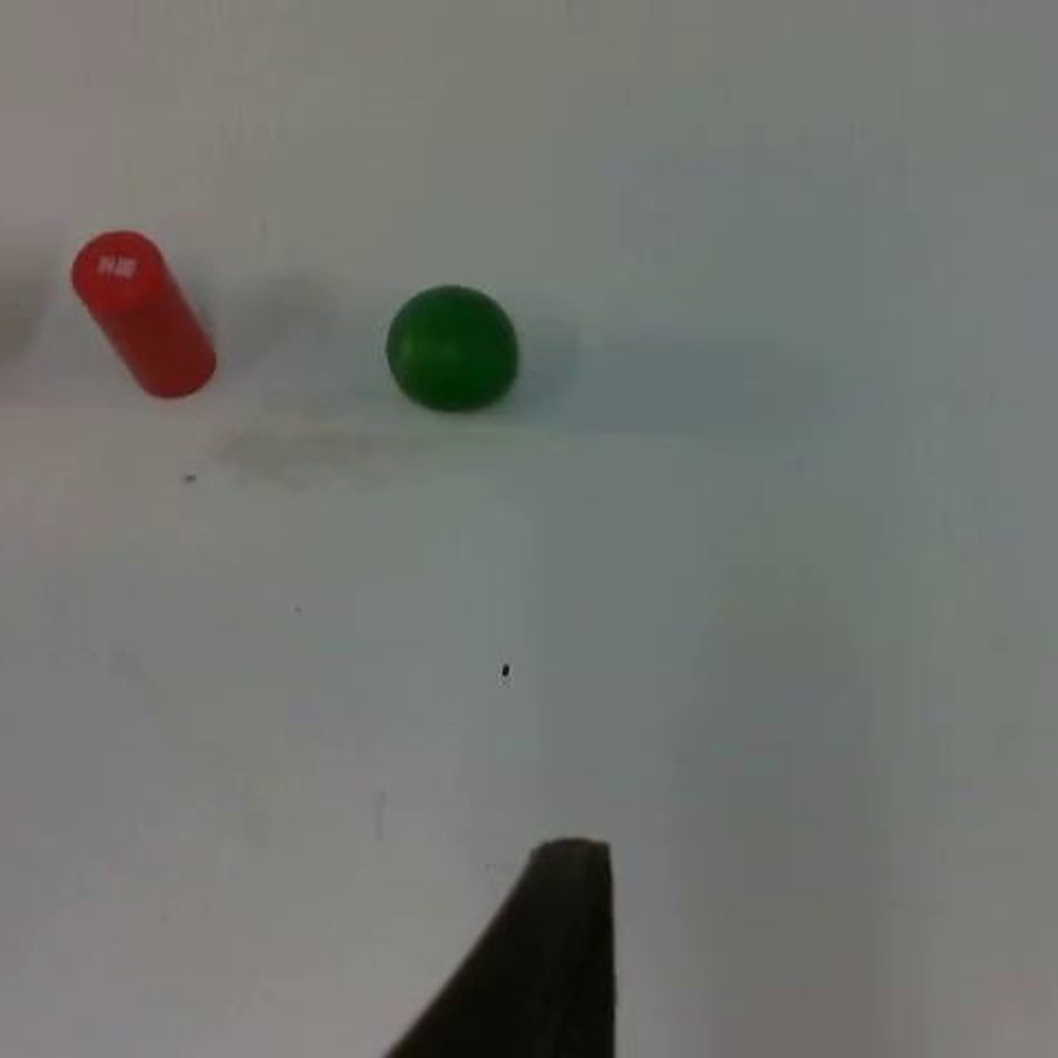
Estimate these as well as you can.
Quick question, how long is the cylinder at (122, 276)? Approx. 63 mm
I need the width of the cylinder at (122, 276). Approx. 27 mm
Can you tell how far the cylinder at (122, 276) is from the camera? Approx. 423 mm
